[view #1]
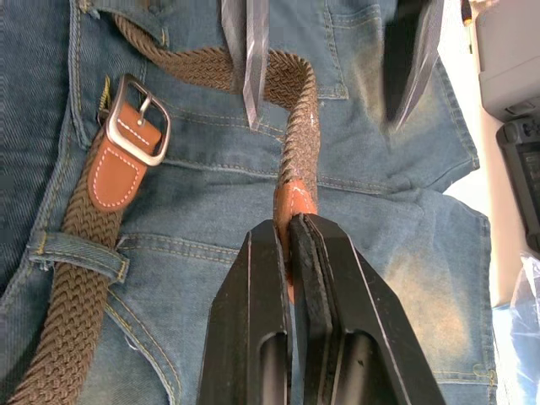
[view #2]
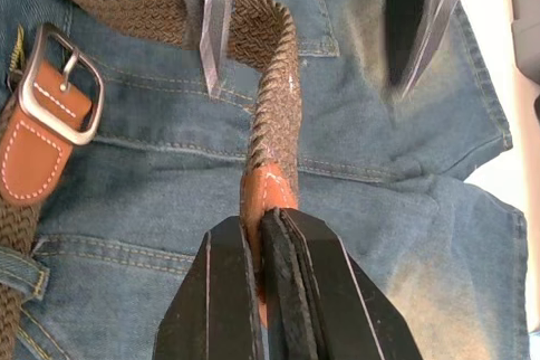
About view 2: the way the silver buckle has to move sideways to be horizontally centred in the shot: right.
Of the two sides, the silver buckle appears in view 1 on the left.
